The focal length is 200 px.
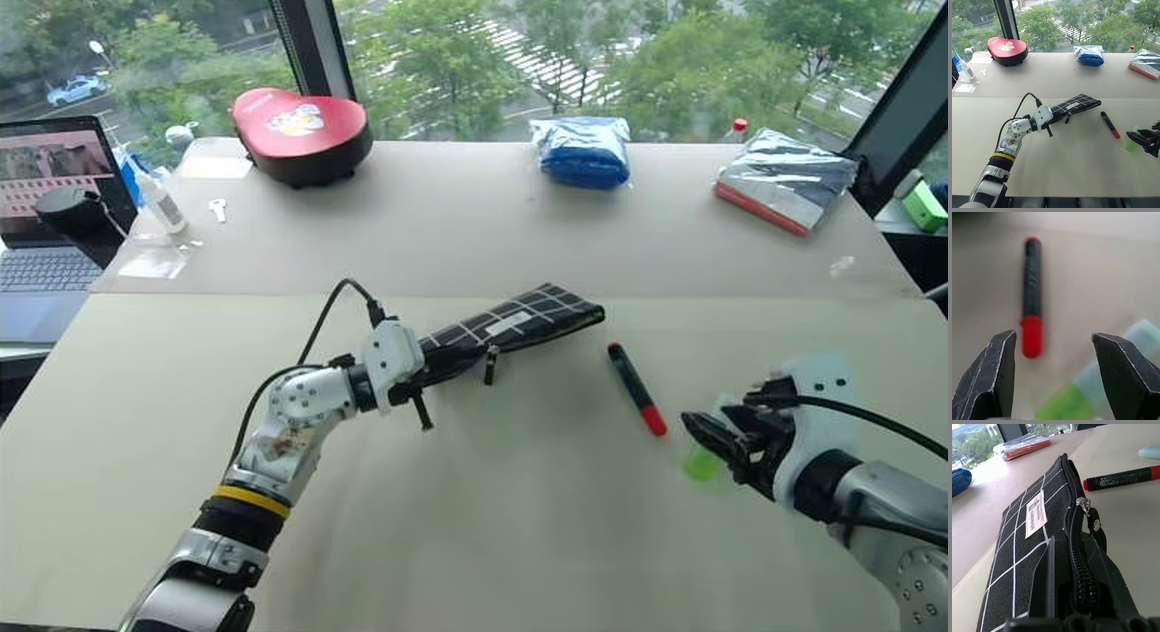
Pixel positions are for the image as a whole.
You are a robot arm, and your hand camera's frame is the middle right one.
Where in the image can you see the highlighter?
(1096, 381)

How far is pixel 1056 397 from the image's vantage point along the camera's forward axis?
13.7 centimetres

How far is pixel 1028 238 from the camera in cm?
19.9

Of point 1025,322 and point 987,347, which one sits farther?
point 1025,322

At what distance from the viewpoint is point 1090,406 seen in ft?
0.440

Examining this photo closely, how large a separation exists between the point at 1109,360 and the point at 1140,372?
1.9cm

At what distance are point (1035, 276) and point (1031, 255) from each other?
0.080 feet

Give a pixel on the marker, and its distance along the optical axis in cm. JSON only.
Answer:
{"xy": [1031, 296], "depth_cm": 16.7}

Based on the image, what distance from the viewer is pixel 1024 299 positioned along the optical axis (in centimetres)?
16.8

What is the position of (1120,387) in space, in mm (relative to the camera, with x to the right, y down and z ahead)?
(23, 26, 73)

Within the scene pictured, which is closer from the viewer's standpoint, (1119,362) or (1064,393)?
(1119,362)

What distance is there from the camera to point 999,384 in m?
0.061

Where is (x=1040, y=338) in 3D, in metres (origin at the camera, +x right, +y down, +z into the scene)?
(-0.012, 0.018, 0.156)

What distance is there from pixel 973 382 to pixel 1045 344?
9.9cm

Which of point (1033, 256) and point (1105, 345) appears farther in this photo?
point (1033, 256)

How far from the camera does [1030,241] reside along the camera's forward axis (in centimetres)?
19.4

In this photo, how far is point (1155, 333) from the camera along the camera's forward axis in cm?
15.4

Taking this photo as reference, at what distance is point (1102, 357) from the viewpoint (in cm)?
9.1

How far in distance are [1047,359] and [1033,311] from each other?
1.57 inches
